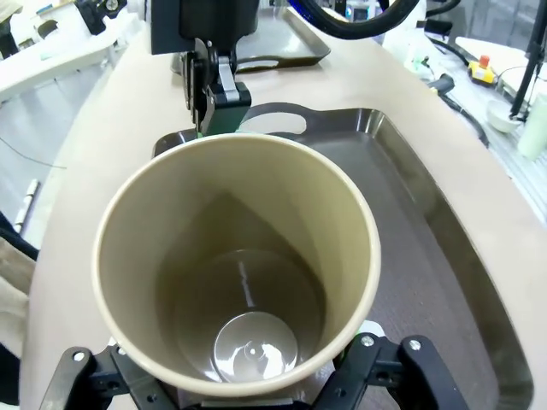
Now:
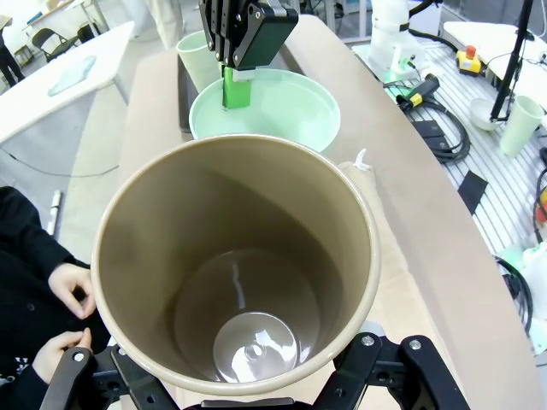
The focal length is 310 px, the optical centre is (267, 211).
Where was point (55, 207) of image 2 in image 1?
[30, 196]
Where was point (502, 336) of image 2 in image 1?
out of view
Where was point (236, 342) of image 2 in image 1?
moved
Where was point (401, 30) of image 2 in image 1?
[417, 26]
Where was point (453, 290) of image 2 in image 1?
[511, 263]
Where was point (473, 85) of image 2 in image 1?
[486, 94]
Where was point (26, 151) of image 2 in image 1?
[11, 133]
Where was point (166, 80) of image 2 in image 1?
hidden
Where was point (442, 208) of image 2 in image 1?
[482, 172]
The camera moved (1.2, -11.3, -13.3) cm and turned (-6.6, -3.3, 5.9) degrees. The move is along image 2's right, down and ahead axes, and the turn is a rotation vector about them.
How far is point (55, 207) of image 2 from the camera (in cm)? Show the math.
Match in image 1: (30, 196)
Lens distortion: too large to triangulate
Depth by eye ≈ 183.0 cm
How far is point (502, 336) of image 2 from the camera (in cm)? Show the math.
Match in image 1: out of view, so can't triangulate
Depth by eye ≈ 32.0 cm
